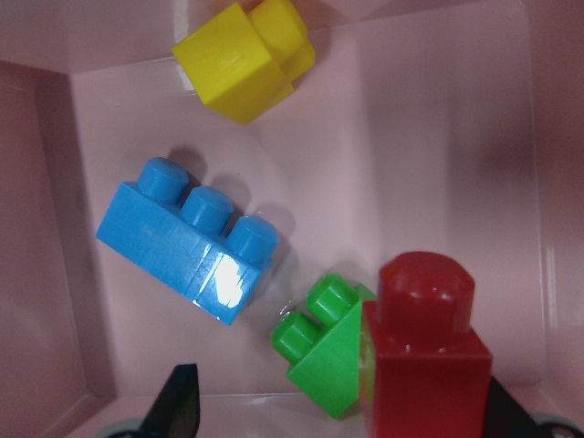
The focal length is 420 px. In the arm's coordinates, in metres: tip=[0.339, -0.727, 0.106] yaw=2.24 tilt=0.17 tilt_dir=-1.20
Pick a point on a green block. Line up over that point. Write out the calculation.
Green block: at (318, 348)
Going straight down, the gripper lands at: (338, 317)
Gap right in the picture: about -0.011 m
Gap up in the picture: about -0.018 m
Picture right, in the arm's axes = (cos(yaw), sin(yaw)) = (cos(2.24), sin(2.24)) = (-0.620, 0.784)
Picture up, in the arm's axes = (-sin(yaw), cos(yaw)) = (-0.784, -0.620)
Move = gap right * picture right + gap up * picture up = -0.011 * (-0.620, 0.784) + (-0.018) * (-0.784, -0.620) = (0.021, 0.003) m
Target = tip + move = (0.339, -0.727) + (0.021, 0.003) = (0.360, -0.724) m
Distance to move = sqrt(0.021^2 + 0.003^2) = 0.021 m
Lined up before the move (within 0.02 m)? 0.021 >= 0.02, so no
